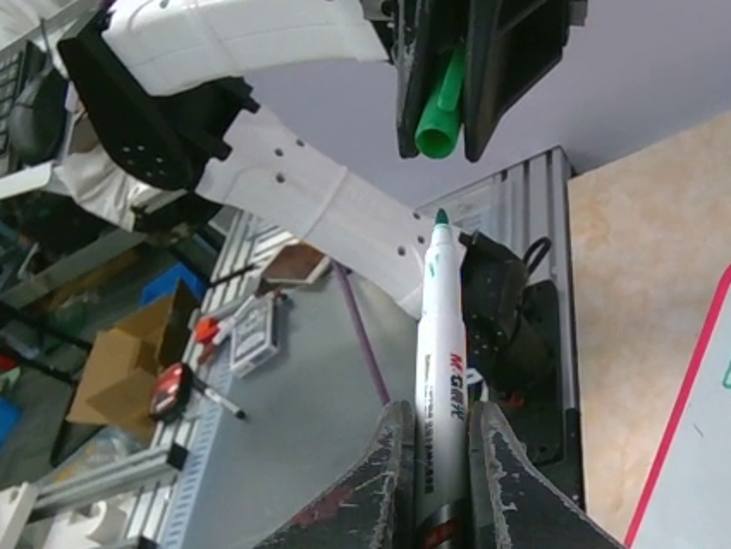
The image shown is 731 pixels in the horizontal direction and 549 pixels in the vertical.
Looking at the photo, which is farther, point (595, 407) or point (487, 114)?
point (595, 407)

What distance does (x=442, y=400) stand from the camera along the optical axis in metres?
0.13

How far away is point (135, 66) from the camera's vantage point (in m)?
0.47

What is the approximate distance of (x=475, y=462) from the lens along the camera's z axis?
104 mm

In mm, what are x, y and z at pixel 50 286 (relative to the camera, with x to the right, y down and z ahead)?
(-1409, 61, 3602)

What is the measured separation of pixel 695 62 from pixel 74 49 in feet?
1.94

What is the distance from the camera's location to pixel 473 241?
0.58m

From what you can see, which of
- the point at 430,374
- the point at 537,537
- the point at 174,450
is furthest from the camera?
the point at 174,450

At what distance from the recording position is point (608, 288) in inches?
26.43

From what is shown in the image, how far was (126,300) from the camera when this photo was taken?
3.34 m

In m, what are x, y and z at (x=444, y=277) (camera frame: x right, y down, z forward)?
(0.018, 0.001, 0.164)

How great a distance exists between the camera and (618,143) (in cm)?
83.5

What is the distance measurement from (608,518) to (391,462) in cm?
48.7

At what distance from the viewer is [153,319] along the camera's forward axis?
2509mm

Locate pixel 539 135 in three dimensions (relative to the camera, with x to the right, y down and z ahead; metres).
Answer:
(0.202, -0.161, 0.850)

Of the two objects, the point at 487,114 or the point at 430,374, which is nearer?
the point at 430,374

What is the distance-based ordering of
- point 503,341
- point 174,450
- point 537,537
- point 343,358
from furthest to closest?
point 174,450, point 343,358, point 503,341, point 537,537

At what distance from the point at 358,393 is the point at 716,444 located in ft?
1.61

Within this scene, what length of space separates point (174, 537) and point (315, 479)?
194mm

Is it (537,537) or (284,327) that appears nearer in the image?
(537,537)

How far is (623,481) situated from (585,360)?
0.13 m

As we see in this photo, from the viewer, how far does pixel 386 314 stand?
854 millimetres
